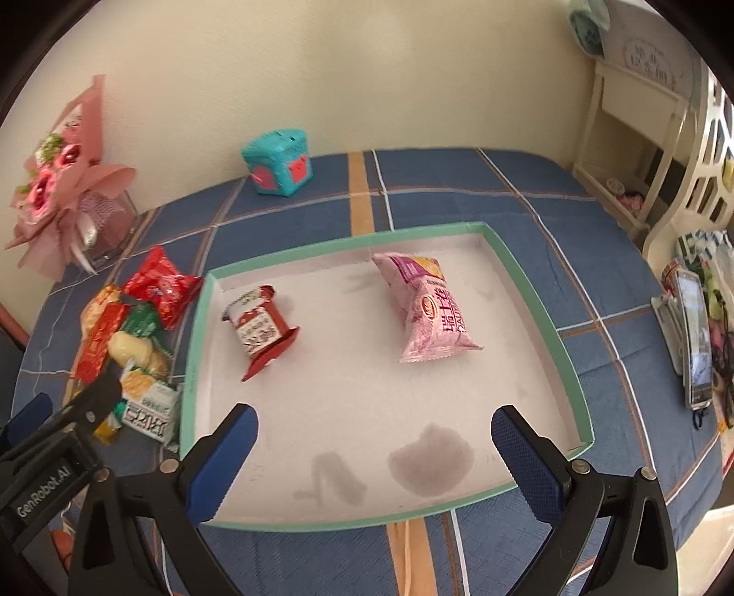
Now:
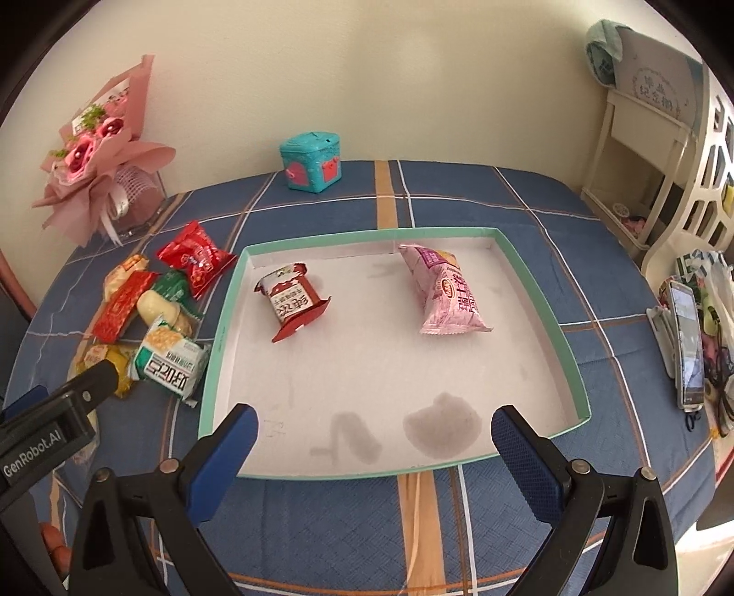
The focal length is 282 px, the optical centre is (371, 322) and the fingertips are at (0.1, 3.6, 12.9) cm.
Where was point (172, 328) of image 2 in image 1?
[145, 371]
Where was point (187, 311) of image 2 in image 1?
[160, 346]
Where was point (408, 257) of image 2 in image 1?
[383, 269]
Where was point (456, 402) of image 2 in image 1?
[444, 434]
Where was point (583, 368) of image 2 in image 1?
[585, 378]
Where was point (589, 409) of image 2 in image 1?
[591, 430]
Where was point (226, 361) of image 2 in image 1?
[200, 400]
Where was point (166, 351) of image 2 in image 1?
[141, 397]
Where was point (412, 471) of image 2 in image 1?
[400, 517]
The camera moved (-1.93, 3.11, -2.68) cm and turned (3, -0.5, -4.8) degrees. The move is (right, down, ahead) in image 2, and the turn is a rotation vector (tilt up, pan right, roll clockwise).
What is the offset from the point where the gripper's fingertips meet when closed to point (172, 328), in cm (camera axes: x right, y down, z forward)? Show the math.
In image 1: (145, 371)
Lens distortion: too large to triangulate
Depth by eye ~ 21.7 cm
Right of the camera ~ -18.7 cm
Down from the camera ~ 0.5 cm
Offset = (right, down, depth) - fingertips = (-18.7, 0.5, 21.7) - (0.1, 3.6, 12.9) = (-18.8, -3.1, 8.8) cm
If I closed now, would that point be between the fingertips? no
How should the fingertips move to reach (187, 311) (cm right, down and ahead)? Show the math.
In image 1: (160, 346)
Lens distortion: too large to triangulate
Depth by eye ~ 26.0 cm
Right of the camera ~ -20.1 cm
Down from the camera ~ -1.2 cm
Offset = (right, down, depth) - fingertips = (-20.1, -1.2, 26.0) - (0.1, 3.6, 12.9) = (-20.2, -4.8, 13.1) cm
If I closed now, would that point be between the fingertips? no
